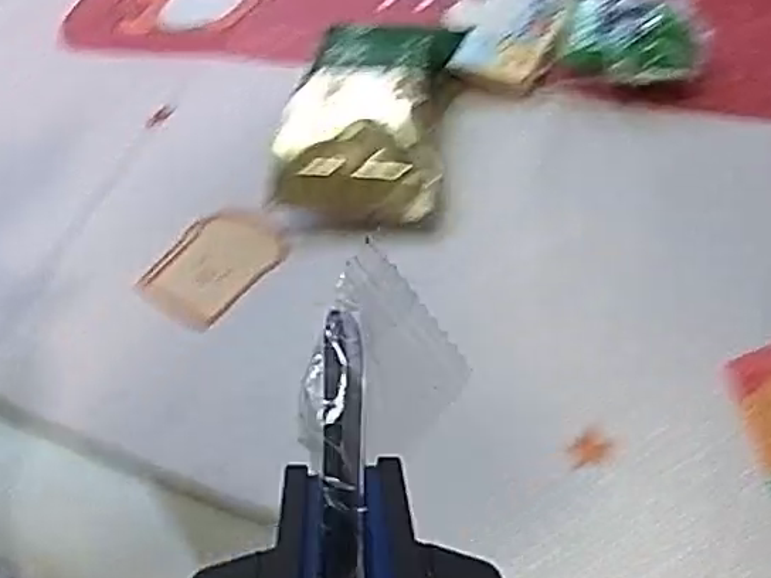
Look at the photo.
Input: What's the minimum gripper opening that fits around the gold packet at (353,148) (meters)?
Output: 0.053 meters
